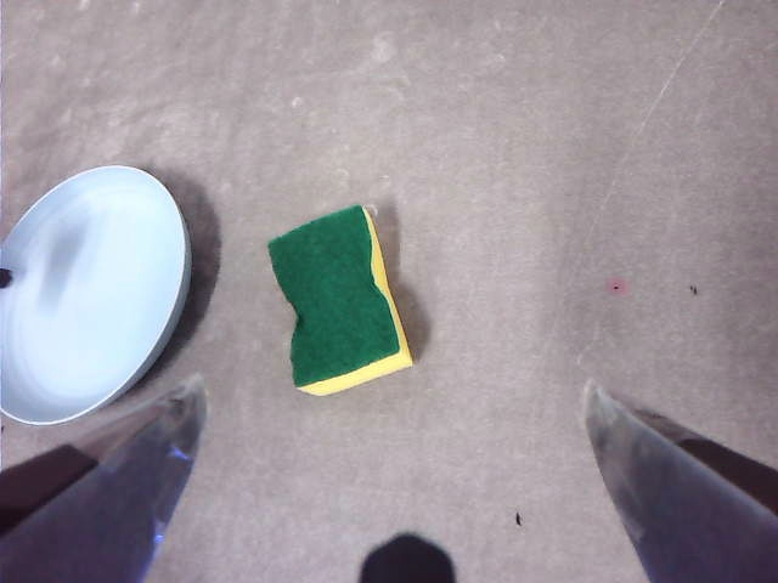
find the forward offset of the yellow sponge from the fingertips along the approach axis 7.0 in
How far does the yellow sponge sit to either side of the jaws? Left 1.2 in
